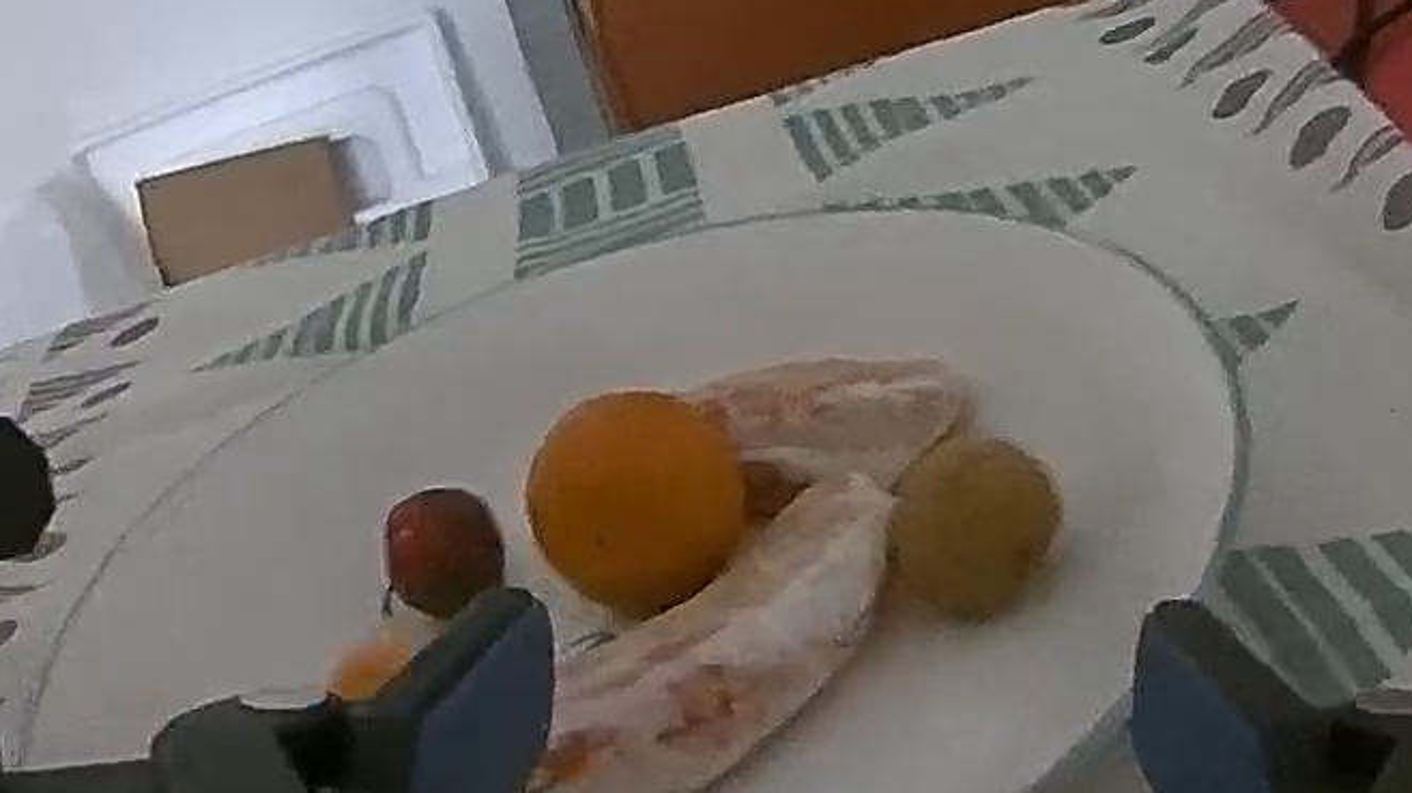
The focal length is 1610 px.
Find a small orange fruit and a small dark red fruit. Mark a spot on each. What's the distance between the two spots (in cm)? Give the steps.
Small orange fruit: at (639, 476), depth: about 27.3 cm
Small dark red fruit: at (437, 534), depth: about 29.0 cm
Offset across the image: about 4.3 cm
Depth offset = 29.0 - 27.3 = 1.7 cm
Total distance = sqrt(offset across the image^2 + depth offset^2) = sqrt(4.3^2 + 1.7^2) = 4.6 cm
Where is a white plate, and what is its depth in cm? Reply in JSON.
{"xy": [246, 583], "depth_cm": 29.0}
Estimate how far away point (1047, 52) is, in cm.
49.4
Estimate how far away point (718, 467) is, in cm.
27.7
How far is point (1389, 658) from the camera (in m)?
0.224
